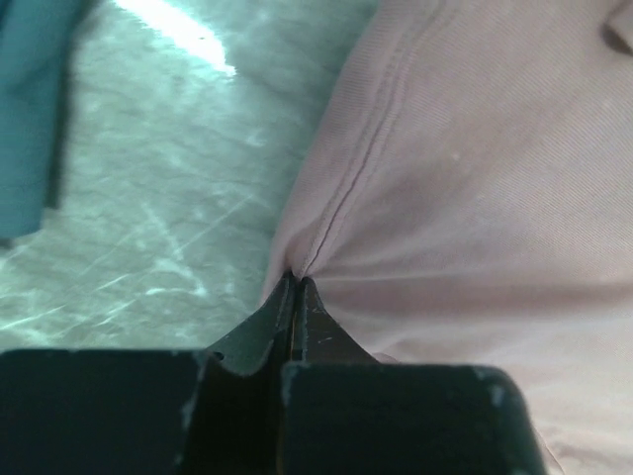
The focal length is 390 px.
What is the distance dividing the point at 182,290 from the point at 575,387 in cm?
19.2

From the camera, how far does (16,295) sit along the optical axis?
157 mm

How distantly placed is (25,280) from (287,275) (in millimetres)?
105

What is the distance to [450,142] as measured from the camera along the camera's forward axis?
117 millimetres

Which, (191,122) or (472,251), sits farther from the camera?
(472,251)

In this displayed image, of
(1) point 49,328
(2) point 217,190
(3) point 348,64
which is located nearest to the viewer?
(3) point 348,64

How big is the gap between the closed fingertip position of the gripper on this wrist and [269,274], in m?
0.012

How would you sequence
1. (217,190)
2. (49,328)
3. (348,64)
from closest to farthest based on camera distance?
(348,64) < (217,190) < (49,328)

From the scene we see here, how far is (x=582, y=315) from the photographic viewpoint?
158mm

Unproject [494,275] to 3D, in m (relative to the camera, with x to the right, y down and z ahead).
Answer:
(0.069, 0.014, 0.149)

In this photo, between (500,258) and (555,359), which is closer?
(500,258)

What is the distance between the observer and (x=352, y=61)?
102 millimetres

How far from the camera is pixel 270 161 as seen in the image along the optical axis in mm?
122

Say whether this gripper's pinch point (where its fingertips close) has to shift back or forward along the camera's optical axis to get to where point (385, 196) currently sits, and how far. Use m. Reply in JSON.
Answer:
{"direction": "back", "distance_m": 0.021}

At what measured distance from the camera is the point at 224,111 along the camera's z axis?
0.112 m

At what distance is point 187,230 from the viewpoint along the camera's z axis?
0.138 m

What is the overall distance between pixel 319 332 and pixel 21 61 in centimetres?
9.3

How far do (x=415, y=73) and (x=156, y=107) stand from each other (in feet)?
0.243

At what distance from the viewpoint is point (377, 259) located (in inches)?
5.63

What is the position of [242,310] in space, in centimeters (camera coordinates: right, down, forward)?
(-3.0, 3.0, 16.3)

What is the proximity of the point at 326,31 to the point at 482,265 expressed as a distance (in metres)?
0.099

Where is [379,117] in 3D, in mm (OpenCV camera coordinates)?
(19, -35, 112)

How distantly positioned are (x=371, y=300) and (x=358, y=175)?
0.189 feet

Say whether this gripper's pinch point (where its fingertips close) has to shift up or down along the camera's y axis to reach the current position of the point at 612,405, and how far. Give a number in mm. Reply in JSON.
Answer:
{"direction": "down", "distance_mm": 67}

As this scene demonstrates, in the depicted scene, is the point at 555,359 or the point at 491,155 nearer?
the point at 491,155

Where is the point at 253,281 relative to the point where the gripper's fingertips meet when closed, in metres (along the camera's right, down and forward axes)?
(-0.018, -0.001, 0.004)

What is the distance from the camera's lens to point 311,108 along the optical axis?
0.112 metres
